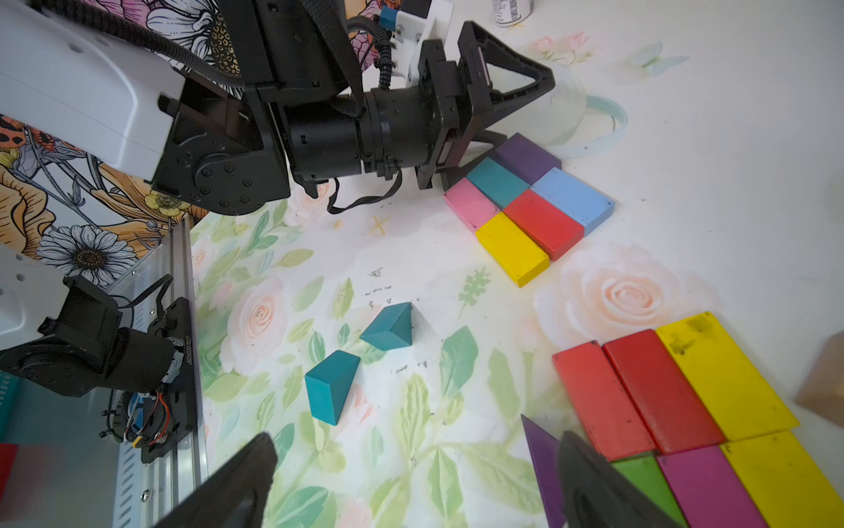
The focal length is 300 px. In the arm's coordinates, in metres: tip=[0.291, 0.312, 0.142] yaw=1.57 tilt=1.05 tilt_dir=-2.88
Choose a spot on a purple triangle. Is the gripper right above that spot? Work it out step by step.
Purple triangle: at (543, 446)
Spot straight below the gripper: (495, 454)
Error right in the image ≈ 0.033 m
Error up in the image ≈ 0.003 m
Image right, in the arm's axes = (cos(yaw), sin(yaw)) = (cos(1.57), sin(1.57)) = (0.001, 1.000)
Image up, in the arm's axes = (-sin(yaw), cos(yaw)) = (-1.000, 0.001)
Move = error right · image right + error up · image up = 0.033 · (0.001, 1.000) + 0.003 · (-1.000, 0.001) = (-0.003, 0.033) m
New position = tip + move = (0.291, 0.312) + (-0.003, 0.033) = (0.288, 0.345) m
Length of the move = √((-0.003)² + 0.033²) = 0.033 m
Lined up (within 0.02 m)? 0.033 ≥ 0.02, so no
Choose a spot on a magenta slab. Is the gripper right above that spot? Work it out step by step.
Magenta slab: at (710, 493)
Spot straight below the gripper: (495, 454)
Error right in the image ≈ 0.105 m
Error up in the image ≈ -0.016 m
Image right, in the arm's axes = (cos(yaw), sin(yaw)) = (cos(1.57), sin(1.57)) = (0.001, 1.000)
Image up, in the arm's axes = (-sin(yaw), cos(yaw)) = (-1.000, 0.001)
Move = error right · image right + error up · image up = 0.105 · (0.001, 1.000) + (-0.016) · (-1.000, 0.001) = (0.016, 0.105) m
New position = tip + move = (0.291, 0.312) + (0.016, 0.105) = (0.307, 0.417) m
Length of the move = √(0.016² + 0.105²) = 0.106 m
Lined up (within 0.02 m)? 0.106 ≥ 0.02, so no
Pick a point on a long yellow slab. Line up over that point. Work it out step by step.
Long yellow slab: at (517, 254)
Spot straight below the gripper: (495, 454)
Error right in the image ≈ 0.037 m
Error up in the image ≈ 0.132 m
Image right, in the arm's axes = (cos(yaw), sin(yaw)) = (cos(1.57), sin(1.57)) = (0.001, 1.000)
Image up, in the arm's axes = (-sin(yaw), cos(yaw)) = (-1.000, 0.001)
Move = error right · image right + error up · image up = 0.037 · (0.001, 1.000) + 0.132 · (-1.000, 0.001) = (-0.132, 0.037) m
New position = tip + move = (0.291, 0.312) + (-0.132, 0.037) = (0.159, 0.349) m
Length of the move = √((-0.132)² + 0.037²) = 0.137 m
Lined up already (within 0.02 m)? 0.137 ≥ 0.02, so no
